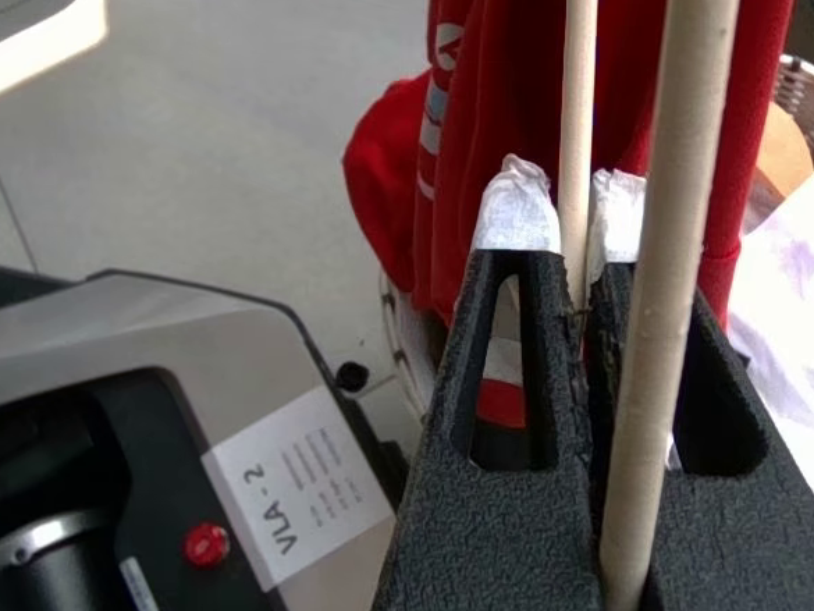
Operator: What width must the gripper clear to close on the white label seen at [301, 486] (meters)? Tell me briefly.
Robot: The width of the white label seen at [301, 486] is 0.096 m.
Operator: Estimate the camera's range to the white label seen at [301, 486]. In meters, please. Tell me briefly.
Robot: From the lens, the white label seen at [301, 486] is about 0.614 m away.
